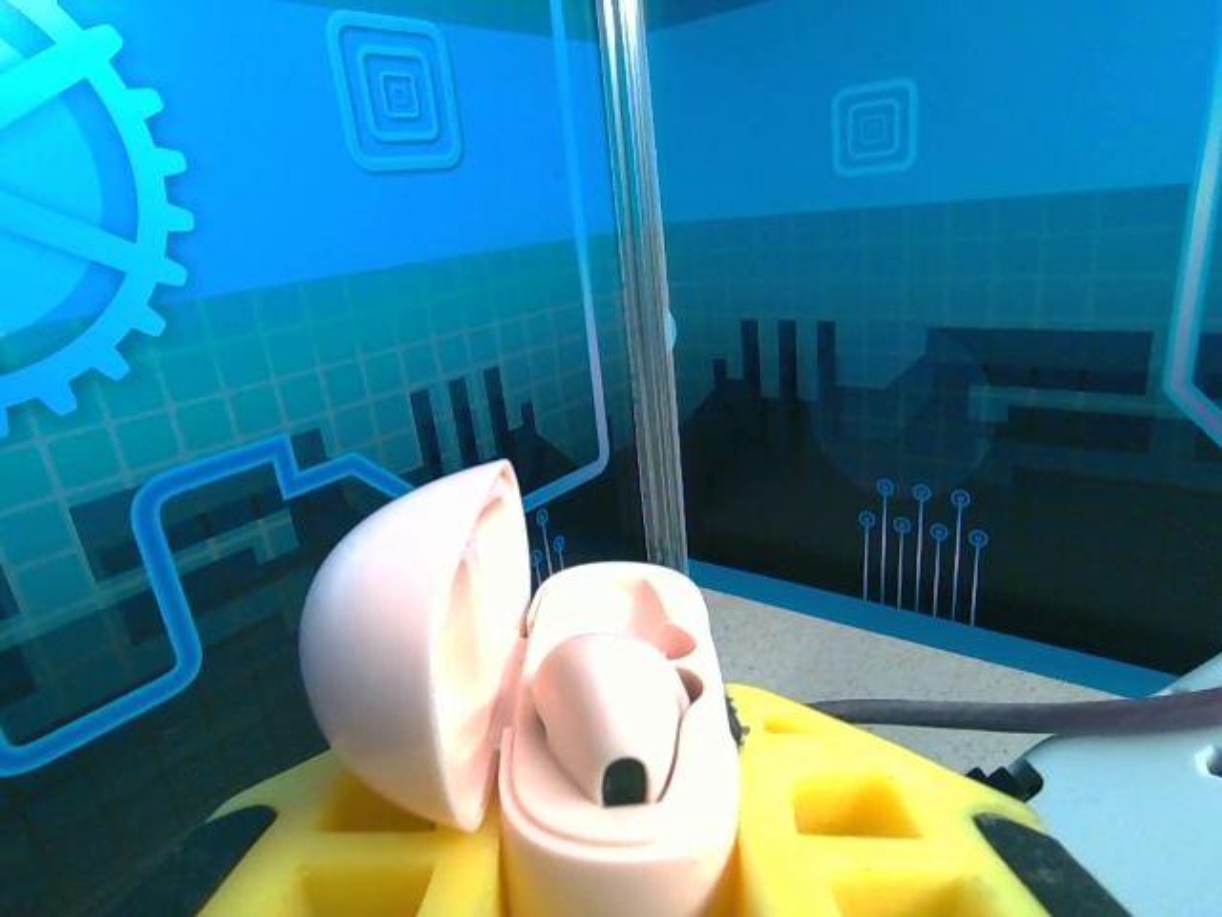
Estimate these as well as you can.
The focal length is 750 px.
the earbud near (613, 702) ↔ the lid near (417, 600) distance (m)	0.018
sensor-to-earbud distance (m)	0.059
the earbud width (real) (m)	0.012
